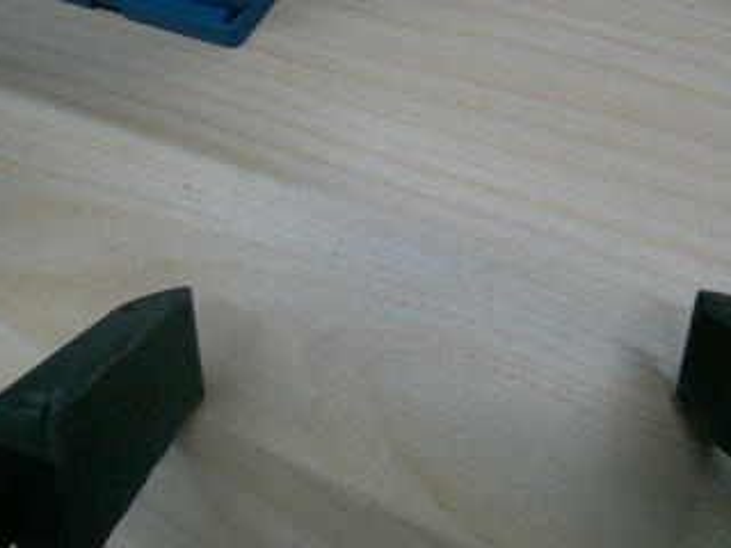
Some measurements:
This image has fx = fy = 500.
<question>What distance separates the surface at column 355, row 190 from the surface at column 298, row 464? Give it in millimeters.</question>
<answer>62 millimeters.</answer>
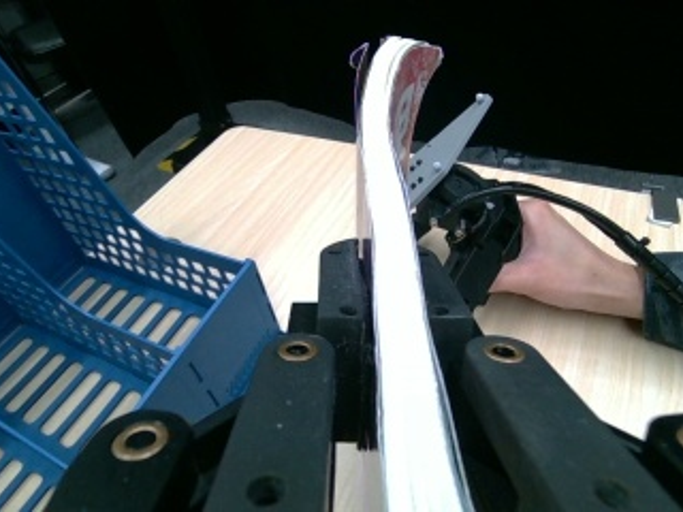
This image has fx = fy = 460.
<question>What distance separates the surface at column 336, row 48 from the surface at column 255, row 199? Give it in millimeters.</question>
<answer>999 millimeters.</answer>
